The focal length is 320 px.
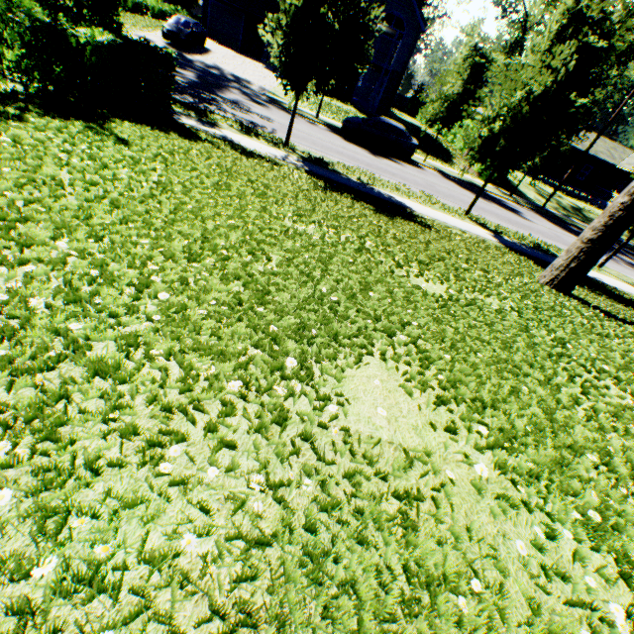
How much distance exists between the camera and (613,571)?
201cm

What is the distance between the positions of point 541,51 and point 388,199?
6386 millimetres

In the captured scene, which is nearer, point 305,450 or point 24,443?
point 24,443

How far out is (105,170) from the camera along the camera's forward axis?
4.41 metres

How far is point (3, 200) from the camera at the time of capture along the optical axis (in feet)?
9.84

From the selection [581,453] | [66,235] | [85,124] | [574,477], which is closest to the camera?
[574,477]

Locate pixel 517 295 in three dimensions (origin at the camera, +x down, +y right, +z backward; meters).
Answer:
(-0.46, 4.32, -6.83)

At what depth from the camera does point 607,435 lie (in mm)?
3270

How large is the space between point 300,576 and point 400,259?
5.45 meters

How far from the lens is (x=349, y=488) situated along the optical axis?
1.88 m

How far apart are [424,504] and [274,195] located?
621 centimetres

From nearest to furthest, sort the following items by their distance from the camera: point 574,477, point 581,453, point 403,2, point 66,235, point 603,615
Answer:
point 603,615 → point 574,477 → point 581,453 → point 66,235 → point 403,2

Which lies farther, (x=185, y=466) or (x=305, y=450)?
(x=305, y=450)

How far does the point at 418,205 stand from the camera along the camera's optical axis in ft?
40.4

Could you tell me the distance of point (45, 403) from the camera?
1.65m

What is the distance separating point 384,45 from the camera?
3931cm

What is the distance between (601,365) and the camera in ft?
15.6

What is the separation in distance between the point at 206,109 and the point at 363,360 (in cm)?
1382

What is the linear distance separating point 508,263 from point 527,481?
29.0ft

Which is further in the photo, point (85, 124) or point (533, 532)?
point (85, 124)

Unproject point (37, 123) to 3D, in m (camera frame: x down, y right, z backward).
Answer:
(-3.14, -4.53, -5.13)

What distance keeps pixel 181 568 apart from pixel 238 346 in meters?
1.40

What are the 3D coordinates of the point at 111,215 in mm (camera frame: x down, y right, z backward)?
(-1130, -2287, -3527)
